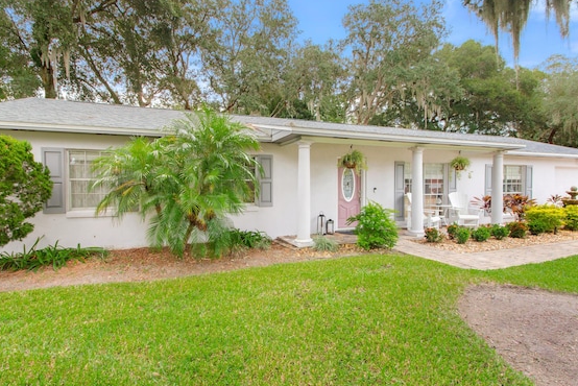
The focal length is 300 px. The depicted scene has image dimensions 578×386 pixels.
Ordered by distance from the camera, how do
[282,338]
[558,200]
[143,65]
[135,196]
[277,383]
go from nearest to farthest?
1. [277,383]
2. [282,338]
3. [135,196]
4. [558,200]
5. [143,65]

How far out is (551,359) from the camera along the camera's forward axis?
2.53 metres

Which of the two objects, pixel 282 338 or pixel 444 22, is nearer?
pixel 282 338

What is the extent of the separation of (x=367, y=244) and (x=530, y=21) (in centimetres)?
433

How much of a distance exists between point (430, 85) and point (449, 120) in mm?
6850

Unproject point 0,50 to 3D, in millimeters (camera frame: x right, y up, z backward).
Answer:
(-11597, 5715, -11878)

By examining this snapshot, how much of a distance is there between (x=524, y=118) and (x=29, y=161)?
976 inches

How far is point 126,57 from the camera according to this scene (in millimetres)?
13897

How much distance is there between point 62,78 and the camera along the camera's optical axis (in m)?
13.4

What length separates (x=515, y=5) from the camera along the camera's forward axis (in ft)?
11.0

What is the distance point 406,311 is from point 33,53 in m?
16.3

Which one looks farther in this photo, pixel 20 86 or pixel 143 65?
pixel 143 65

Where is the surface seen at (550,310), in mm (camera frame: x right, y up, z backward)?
(2926, -1316, -3422)

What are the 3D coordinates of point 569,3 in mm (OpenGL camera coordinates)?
(3011, 2037, -3272)

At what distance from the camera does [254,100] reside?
15288 mm

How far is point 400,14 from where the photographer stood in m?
16.5

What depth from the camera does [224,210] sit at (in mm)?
4916

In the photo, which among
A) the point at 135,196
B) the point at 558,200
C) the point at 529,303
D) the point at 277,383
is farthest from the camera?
the point at 558,200

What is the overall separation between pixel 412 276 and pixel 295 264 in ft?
6.33

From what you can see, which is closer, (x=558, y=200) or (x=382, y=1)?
(x=558, y=200)

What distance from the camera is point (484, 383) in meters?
2.24

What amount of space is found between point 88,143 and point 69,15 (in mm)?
8715

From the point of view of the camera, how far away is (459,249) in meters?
6.59
